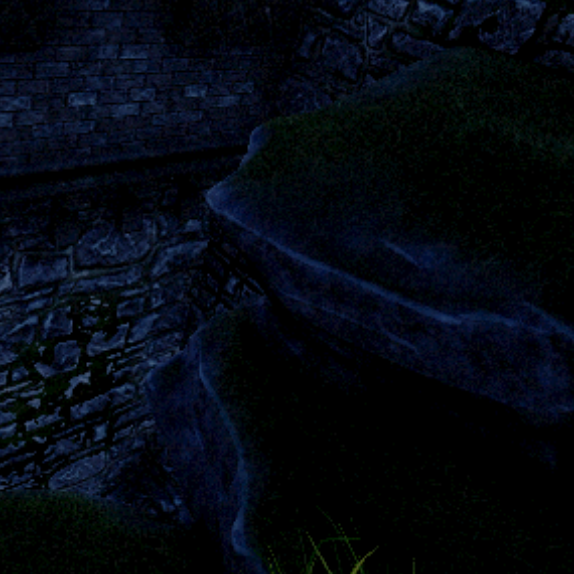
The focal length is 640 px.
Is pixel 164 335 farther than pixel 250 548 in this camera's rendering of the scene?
Yes

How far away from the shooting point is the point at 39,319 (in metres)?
8.37

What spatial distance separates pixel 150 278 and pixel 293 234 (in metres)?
5.55

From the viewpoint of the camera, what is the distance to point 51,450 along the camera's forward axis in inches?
404

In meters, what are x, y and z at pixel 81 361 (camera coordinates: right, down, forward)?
(-3.21, 1.16, 9.53)

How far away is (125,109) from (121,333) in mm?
4038

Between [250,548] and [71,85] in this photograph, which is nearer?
[250,548]

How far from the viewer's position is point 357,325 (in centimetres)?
416

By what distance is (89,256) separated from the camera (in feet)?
27.6

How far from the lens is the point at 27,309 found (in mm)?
8108

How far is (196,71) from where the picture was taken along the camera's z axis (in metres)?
7.37

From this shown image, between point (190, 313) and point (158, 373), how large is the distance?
5654 mm

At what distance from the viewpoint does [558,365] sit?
3531mm

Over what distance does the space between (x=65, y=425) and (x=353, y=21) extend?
23.8ft

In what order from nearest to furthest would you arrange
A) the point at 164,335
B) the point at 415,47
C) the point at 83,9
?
the point at 83,9, the point at 415,47, the point at 164,335

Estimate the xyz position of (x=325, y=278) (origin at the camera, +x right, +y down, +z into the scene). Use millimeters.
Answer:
(205, -36, 4257)

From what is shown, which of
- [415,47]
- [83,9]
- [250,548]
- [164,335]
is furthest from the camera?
[164,335]

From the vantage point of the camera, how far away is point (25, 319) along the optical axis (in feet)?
26.8

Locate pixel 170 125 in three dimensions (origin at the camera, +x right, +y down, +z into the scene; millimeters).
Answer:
(-1403, -1846, 7525)

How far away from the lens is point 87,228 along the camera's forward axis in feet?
26.6

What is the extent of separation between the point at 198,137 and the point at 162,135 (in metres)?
0.58

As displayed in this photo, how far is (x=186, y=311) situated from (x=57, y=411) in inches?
107
